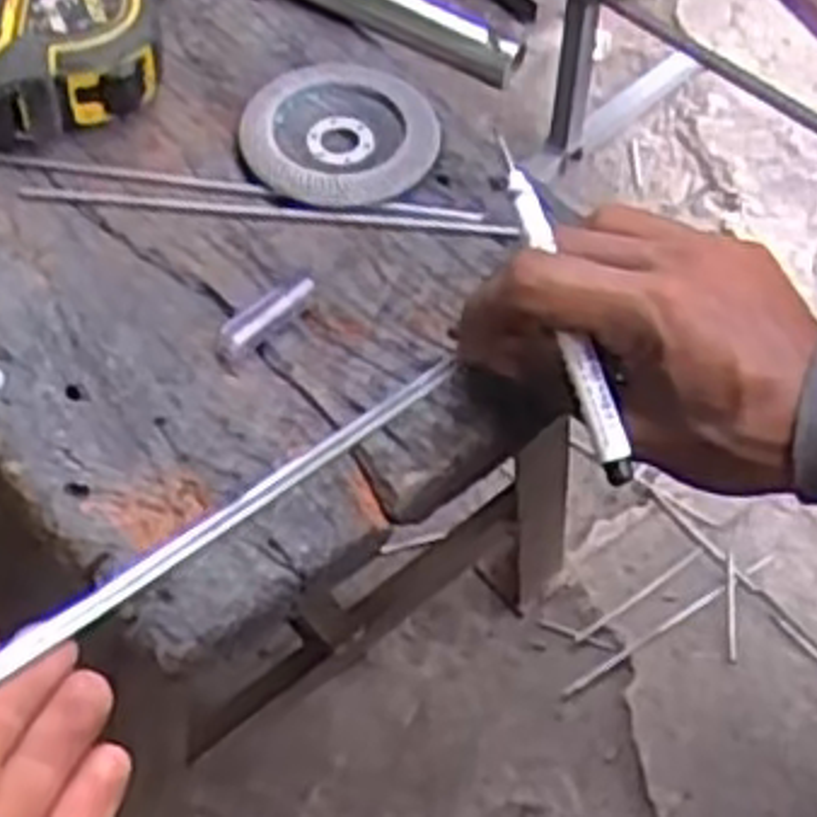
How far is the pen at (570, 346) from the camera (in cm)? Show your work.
Opposite edges: (504, 142), (619, 486)
Real size parallel to the image plane ≈ 12.3 cm
Apparent size = √((619 − 504)² + (486 − 142)²) = 363 px
Focal length ≈ 1360 px
Distance = focal length × real size ÷ apparent size = 1360 × 12.3 ÷ 363 = 46.1 cm
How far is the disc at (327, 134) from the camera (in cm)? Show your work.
Opposite edges: (235, 136), (443, 134)
Real size parallel to the image plane ≈ 8.8 cm
Apparent size = √((443 − 235)² + (136 − 134)²) = 208 px
Distance = focal length × real size ÷ apparent size = 1360 × 8.8 ÷ 208 = 57.5 cm
